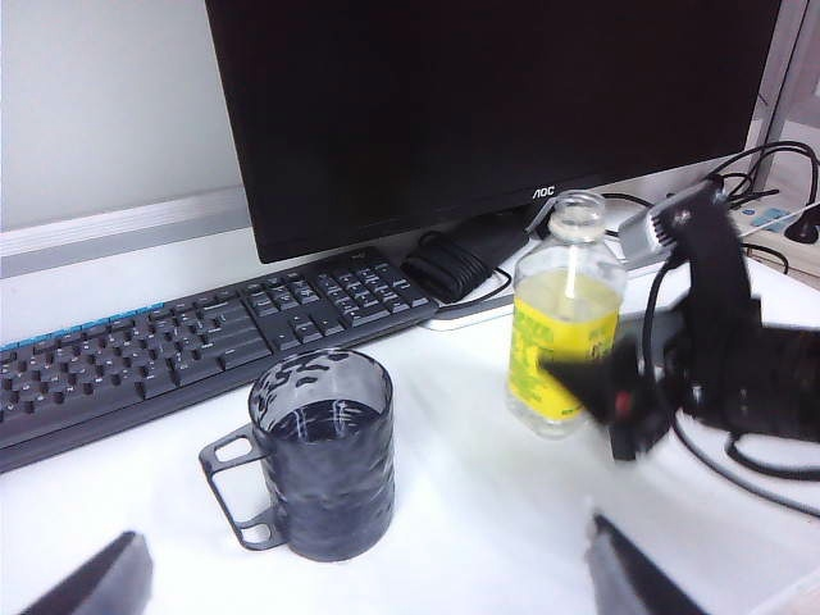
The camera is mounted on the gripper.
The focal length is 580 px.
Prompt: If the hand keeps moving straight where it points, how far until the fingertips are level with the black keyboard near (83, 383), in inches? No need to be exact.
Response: 11 in.

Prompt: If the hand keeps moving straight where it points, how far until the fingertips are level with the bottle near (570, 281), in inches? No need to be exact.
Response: 10 in.

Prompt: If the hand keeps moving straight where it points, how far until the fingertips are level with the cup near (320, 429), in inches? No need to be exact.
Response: 9 in.

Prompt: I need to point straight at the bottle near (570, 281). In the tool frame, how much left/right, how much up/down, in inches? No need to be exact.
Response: Right 4 in / down 3 in.

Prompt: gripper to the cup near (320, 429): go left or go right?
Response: Left.

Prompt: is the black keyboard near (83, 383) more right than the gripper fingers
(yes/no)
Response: No.

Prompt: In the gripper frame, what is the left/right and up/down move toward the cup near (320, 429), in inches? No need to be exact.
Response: Left 2 in / down 7 in.

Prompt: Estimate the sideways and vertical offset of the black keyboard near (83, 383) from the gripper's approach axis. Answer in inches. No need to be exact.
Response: Left 10 in / down 7 in.

